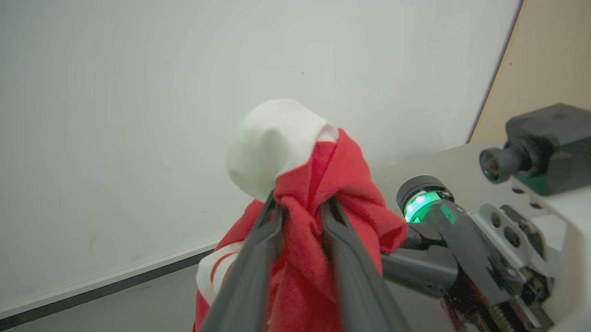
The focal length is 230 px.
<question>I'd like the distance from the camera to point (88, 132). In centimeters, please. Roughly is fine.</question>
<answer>43</answer>
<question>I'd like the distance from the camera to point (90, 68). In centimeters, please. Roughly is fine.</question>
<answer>39</answer>
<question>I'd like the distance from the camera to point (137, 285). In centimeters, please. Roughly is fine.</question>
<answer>67</answer>
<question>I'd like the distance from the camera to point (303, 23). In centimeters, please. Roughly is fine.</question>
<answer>55</answer>
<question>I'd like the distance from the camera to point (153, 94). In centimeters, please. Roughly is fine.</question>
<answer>46</answer>
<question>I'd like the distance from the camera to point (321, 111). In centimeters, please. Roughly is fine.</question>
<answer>70</answer>
